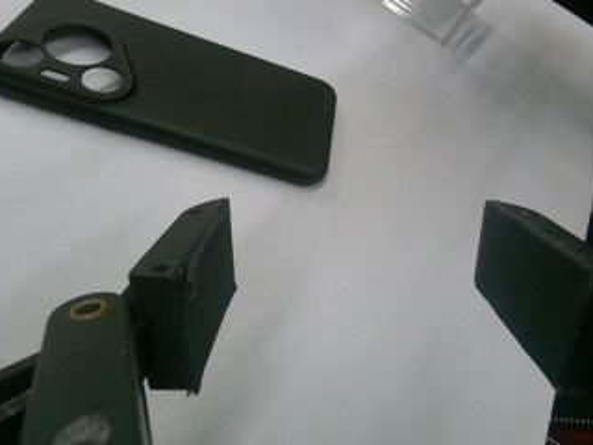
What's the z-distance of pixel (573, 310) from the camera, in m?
0.071 m
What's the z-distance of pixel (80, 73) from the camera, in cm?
18.6 cm
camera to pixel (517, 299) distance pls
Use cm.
8.8 cm
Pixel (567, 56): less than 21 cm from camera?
no
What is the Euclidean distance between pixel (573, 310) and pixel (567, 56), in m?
0.420 m
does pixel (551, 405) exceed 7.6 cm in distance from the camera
yes
